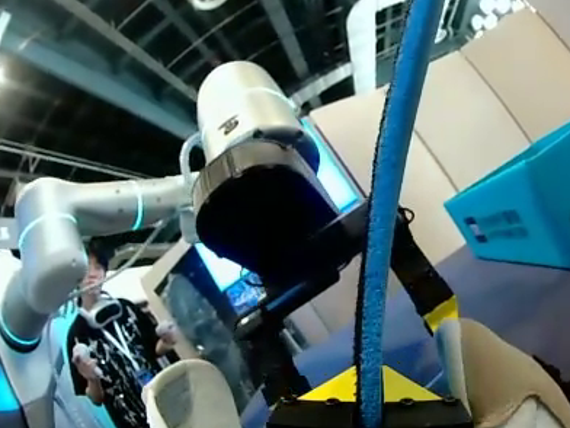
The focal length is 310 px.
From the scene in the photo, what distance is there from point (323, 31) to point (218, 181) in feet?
17.839

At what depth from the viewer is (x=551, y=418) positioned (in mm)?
50

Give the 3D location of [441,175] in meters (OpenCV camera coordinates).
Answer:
(1.099, -0.305, 1.985)

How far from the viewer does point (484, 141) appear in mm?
1925

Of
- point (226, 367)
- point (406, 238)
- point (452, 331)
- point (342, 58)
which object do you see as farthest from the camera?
point (342, 58)

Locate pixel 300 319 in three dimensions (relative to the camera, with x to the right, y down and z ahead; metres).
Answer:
(0.095, 0.782, 2.201)

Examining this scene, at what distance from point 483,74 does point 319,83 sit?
3.672m

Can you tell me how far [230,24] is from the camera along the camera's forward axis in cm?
389.2

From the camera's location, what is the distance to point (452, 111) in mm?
2012

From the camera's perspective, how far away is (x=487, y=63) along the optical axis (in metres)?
1.895

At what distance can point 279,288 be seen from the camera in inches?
7.84

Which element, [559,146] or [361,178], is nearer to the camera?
[559,146]

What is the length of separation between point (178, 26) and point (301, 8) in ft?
6.038

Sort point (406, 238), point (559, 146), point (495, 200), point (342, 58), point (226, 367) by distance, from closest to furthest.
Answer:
1. point (406, 238)
2. point (559, 146)
3. point (495, 200)
4. point (226, 367)
5. point (342, 58)

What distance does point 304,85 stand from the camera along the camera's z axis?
530.6 centimetres

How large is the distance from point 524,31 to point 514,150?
1072mm

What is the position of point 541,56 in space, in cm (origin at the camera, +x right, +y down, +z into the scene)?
(183.6, -137.2, 153.7)

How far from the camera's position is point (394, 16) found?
446.0 centimetres

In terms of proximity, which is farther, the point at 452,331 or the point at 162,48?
the point at 162,48

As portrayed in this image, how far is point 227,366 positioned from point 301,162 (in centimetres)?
255.3

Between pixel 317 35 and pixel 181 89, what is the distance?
2385 mm

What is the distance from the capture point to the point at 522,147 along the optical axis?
1.830 meters

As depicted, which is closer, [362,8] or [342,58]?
[362,8]
